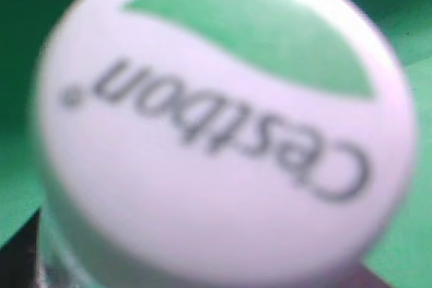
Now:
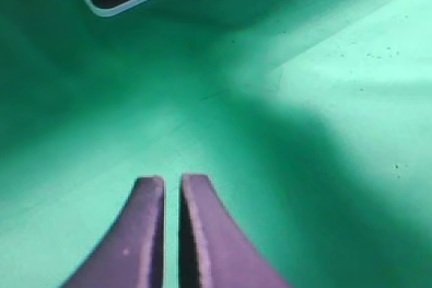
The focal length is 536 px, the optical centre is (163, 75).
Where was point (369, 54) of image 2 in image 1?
out of view
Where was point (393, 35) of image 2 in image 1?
out of view
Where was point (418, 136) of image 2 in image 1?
out of view
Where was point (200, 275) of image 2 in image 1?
on the gripper
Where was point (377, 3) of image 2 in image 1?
out of view
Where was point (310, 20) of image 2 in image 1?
out of view
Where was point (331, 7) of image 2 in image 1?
out of view
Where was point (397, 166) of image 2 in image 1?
out of view
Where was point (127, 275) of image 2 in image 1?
on the gripper
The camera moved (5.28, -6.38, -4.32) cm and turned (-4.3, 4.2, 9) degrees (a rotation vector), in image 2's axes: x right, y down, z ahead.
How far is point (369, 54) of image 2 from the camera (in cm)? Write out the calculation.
Match in image 1: out of view, so can't triangulate
Estimated depth ≈ 53.7 cm
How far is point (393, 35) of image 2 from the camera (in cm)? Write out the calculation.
Match in image 1: out of view, so can't triangulate
Estimated depth ≈ 54.7 cm
